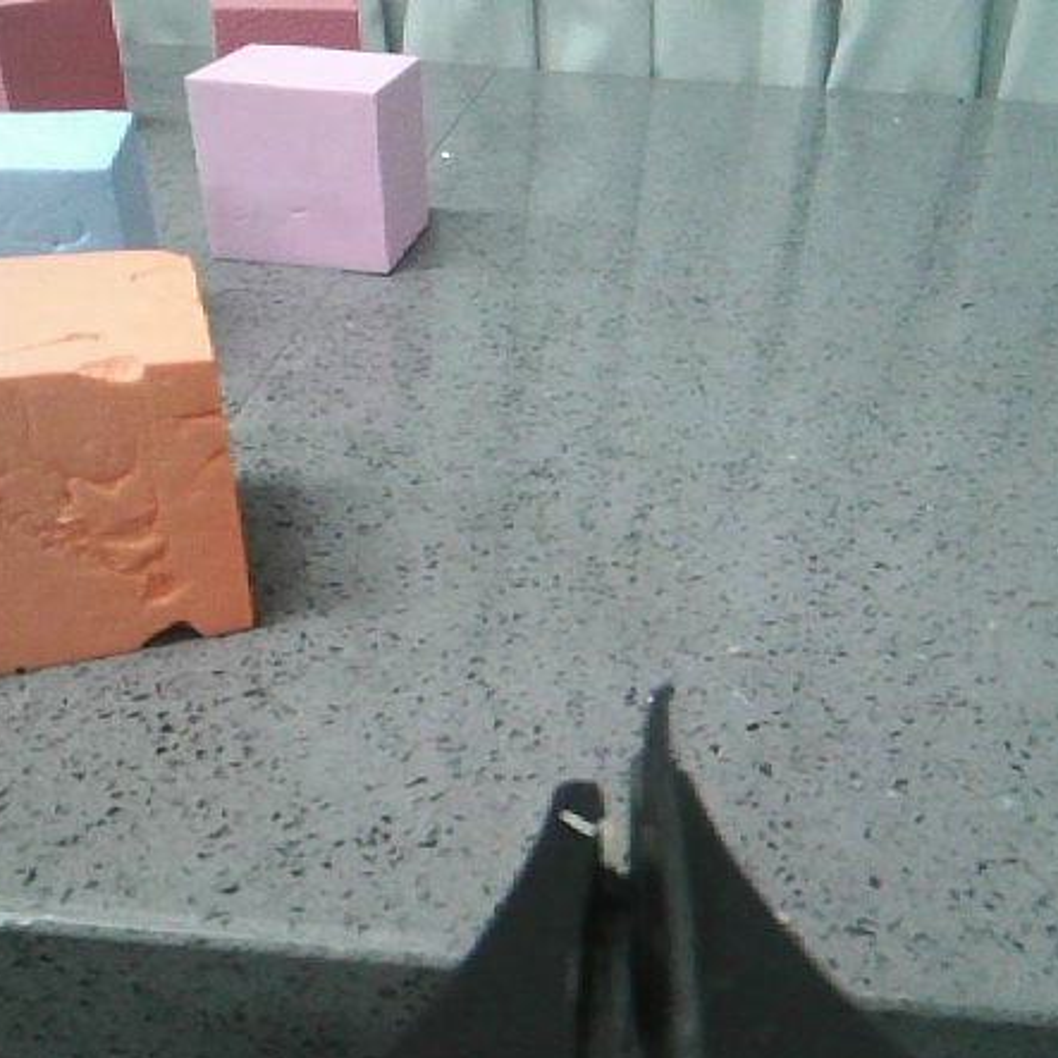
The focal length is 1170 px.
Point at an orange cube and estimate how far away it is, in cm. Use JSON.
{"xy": [46, 507], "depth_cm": 20.8}
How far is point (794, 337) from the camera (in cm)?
37.9
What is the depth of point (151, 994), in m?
0.18
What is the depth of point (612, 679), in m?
0.23
